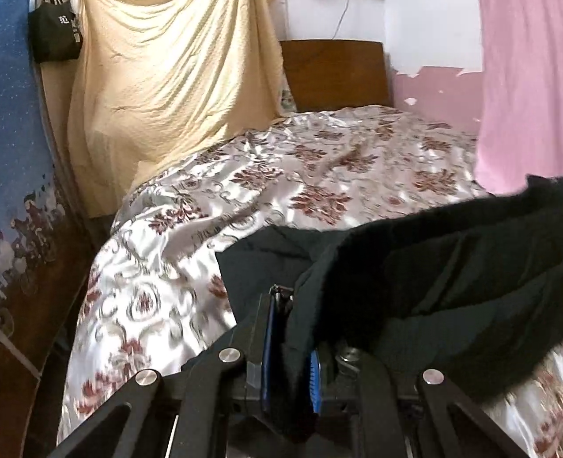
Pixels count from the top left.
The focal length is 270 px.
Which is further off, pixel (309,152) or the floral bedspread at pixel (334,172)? pixel (309,152)
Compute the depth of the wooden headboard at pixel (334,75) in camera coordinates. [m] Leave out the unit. 1.544
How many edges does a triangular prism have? A triangular prism has nine edges.
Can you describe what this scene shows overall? A gripper is holding up part of a dark piece of fabric over a bed with a shiny, patterned cover. Behind it are a draped sheet of cloth, a brown wooden panel and a wall with patchy paint, with another hanging cloth at the right edge.
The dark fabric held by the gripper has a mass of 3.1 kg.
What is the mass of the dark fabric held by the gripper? Its mass is 3.1 kg.
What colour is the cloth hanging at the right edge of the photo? Light pink.
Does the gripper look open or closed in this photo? It looks mostly closed, pinching the dark fabric between its jaws.
